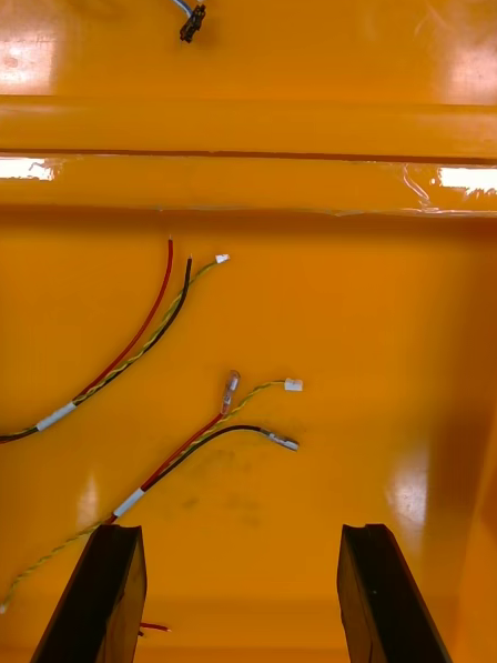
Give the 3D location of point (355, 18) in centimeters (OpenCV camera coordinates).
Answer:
(4.4, -13.0, 17.8)

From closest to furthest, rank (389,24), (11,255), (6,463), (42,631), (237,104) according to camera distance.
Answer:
1. (237,104)
2. (389,24)
3. (11,255)
4. (6,463)
5. (42,631)

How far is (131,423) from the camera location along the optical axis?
0.23 meters

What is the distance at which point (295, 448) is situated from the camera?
23.1 cm

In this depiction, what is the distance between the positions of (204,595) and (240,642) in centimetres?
4.4

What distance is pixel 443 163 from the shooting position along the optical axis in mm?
136

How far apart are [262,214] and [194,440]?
121 mm

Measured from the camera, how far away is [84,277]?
0.21m

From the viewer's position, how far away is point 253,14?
17.6 centimetres

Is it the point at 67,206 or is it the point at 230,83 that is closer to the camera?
the point at 67,206

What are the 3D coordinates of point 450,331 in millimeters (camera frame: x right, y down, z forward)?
(102, 0, 220)

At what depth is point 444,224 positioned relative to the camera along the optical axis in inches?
8.07

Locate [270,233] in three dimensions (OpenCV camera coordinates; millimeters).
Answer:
(10, -45, 204)

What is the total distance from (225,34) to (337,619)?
322 mm

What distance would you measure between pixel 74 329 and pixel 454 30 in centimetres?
21.5

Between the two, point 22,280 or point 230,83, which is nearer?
point 230,83

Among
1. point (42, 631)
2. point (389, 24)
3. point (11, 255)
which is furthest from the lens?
point (42, 631)

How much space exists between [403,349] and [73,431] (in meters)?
0.18

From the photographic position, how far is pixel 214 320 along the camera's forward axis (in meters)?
0.21

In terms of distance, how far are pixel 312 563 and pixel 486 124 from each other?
240mm

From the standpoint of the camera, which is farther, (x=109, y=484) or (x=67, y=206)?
(x=109, y=484)

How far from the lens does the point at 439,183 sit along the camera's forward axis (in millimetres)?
137

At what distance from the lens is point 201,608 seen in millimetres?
268
